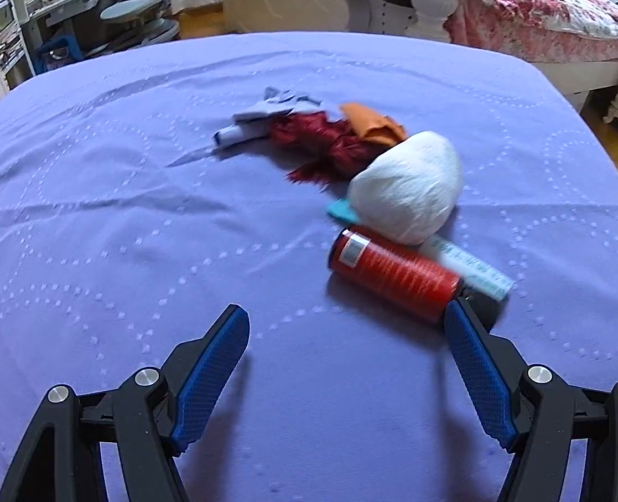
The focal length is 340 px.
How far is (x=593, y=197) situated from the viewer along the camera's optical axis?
16.7cm

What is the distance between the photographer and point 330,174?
0.19 m

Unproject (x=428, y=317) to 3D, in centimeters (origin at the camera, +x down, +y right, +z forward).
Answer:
(2.7, 4.6, 12.5)

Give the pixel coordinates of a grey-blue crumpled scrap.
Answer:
[264,115]

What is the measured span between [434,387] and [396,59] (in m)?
0.29

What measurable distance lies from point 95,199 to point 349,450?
19.6 cm

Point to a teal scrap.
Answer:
[341,212]

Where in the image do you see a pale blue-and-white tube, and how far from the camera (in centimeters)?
(474, 265), 13.6 centimeters

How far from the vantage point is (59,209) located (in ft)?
0.59

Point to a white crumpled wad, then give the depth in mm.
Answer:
[408,190], 119 mm

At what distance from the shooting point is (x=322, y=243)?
0.526 ft

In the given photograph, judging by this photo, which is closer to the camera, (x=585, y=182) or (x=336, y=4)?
(x=585, y=182)

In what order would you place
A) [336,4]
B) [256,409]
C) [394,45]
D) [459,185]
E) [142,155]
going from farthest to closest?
[336,4], [394,45], [142,155], [459,185], [256,409]

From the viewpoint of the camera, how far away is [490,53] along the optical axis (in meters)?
0.30

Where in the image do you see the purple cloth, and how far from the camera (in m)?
(120, 237), 0.166 m

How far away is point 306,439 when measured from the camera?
11.0 cm

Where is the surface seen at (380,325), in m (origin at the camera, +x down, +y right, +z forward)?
(0.031, 0.029, 0.135)

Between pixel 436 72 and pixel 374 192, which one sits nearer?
pixel 374 192

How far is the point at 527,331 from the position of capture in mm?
126

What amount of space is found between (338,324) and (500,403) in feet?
0.26

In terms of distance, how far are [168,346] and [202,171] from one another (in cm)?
10.7

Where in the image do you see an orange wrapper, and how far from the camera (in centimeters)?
[372,121], 16.8 centimeters

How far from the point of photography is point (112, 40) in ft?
6.20
